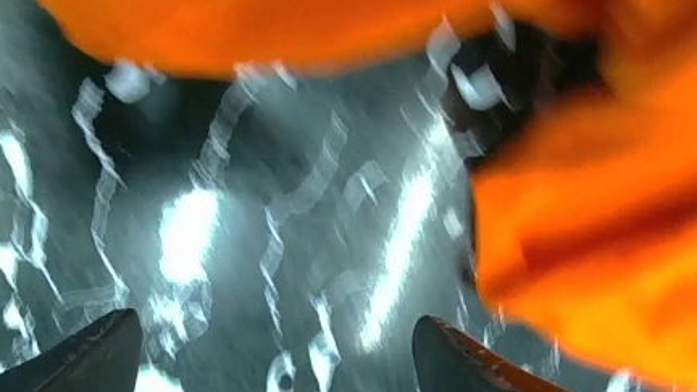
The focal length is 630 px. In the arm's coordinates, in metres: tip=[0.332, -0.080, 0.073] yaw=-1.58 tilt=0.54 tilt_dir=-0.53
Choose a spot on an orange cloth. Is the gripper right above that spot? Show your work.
Orange cloth: at (639, 215)
Spot straight below the gripper: (222, 236)
Offset right in the picture ≈ 0.137 m
Offset up in the picture ≈ 0.006 m
Picture right, in the arm's axes = (cos(yaw), sin(yaw)) = (cos(-1.58), sin(-1.58)) = (-0.009, -1.000)
Picture up, in the arm's axes = (-sin(yaw), cos(yaw)) = (1.000, -0.009)
Move = offset right × picture right + offset up × picture up = 0.137 × (-0.009, -1.000) + 0.006 × (1.000, -0.009) = (0.005, -0.137) m
New position = tip + move = (0.332, -0.080) + (0.005, -0.137) = (0.337, -0.217) m
Distance to move = √(0.005² + (-0.137)²) = 0.137 m
Lined up (within 0.02 m)? 0.137 ≥ 0.02, so no
